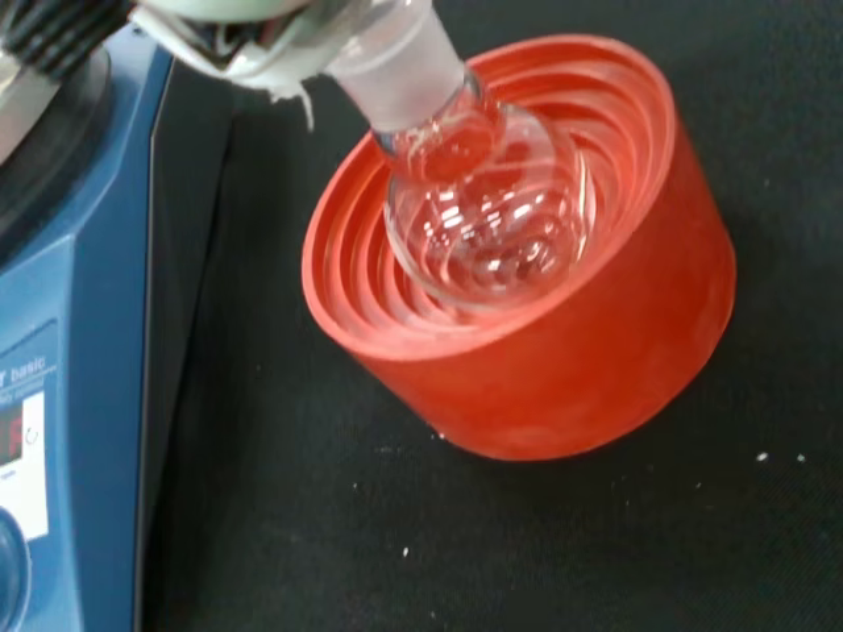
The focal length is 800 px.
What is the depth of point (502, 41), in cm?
29.8
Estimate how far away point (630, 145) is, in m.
0.177
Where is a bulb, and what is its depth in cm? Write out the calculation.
Position in the image: (490, 204)
Opposite edges: (388, 233), (511, 106)
Size in pixels = sqrt((511 - 388)^2 + (233 - 106)^2) = 177 px
Real size ≈ 4.0 cm
Depth = focal length * real size / size in pixels = 800 * 4.0 / 177 = 18.1 cm
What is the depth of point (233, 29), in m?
0.133
